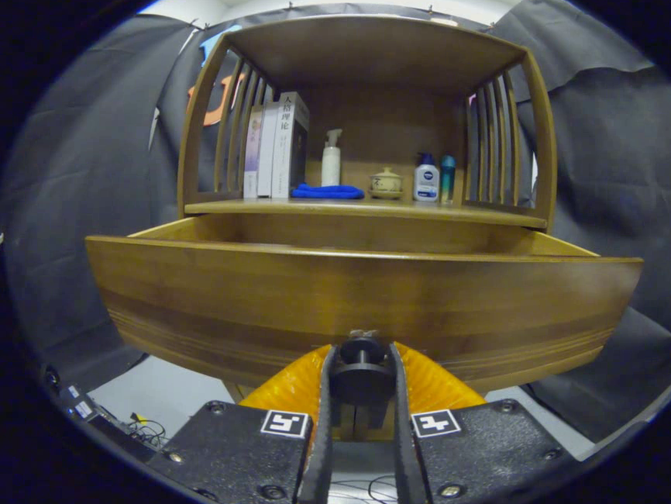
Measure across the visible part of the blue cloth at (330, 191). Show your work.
Actual size: about 14.2 cm
Edges: (294, 190), (363, 193)
Apparent size = sqrt((363 - 294)^2 + (193 - 190)^2) = 69 px
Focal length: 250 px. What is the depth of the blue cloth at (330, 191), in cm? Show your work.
Distance = focal length * actual size / apparent size = 250 * 14.2 / 69 = 51.4 cm
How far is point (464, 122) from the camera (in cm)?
55.7
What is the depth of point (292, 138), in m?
0.447
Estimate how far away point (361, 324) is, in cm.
14.9
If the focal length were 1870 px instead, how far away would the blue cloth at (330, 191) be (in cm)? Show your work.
Distance = focal length * actual size / apparent size = 1870 * 14.2 / 69 = 384.8 cm
